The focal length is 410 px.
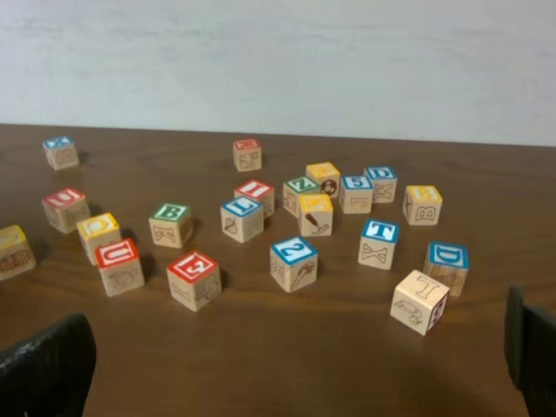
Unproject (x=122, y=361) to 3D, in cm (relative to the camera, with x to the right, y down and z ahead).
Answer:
(-10.7, 10.5, 28.8)

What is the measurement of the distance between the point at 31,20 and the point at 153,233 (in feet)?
1.32

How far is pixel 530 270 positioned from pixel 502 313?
0.232ft

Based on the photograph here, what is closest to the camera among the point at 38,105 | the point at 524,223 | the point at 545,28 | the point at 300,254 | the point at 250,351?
the point at 250,351

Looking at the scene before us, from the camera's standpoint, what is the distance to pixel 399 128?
1.967 feet

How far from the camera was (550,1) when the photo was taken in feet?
1.61

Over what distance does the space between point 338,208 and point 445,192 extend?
0.14m

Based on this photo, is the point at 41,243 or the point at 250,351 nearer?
the point at 250,351

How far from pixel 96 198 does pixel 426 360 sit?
14.82 inches

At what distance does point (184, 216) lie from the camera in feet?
1.26

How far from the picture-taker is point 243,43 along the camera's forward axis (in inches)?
21.93

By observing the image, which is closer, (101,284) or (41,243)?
(101,284)

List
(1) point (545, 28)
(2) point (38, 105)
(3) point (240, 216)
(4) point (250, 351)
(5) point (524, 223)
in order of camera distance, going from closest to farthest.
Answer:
(4) point (250, 351) → (3) point (240, 216) → (5) point (524, 223) → (1) point (545, 28) → (2) point (38, 105)

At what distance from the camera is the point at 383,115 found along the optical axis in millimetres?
592

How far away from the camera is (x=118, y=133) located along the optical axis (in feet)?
2.04

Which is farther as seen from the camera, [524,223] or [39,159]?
[39,159]

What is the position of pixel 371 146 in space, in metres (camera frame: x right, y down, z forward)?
(0.135, -0.090, 0.586)

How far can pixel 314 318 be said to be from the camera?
12.52 inches

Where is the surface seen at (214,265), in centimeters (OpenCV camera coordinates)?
(-4.9, 4.4, 32.4)

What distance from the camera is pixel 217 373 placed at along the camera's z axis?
0.915 feet

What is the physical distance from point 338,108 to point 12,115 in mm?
506

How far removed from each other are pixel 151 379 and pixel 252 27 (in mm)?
448

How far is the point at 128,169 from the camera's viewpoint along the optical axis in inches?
20.63
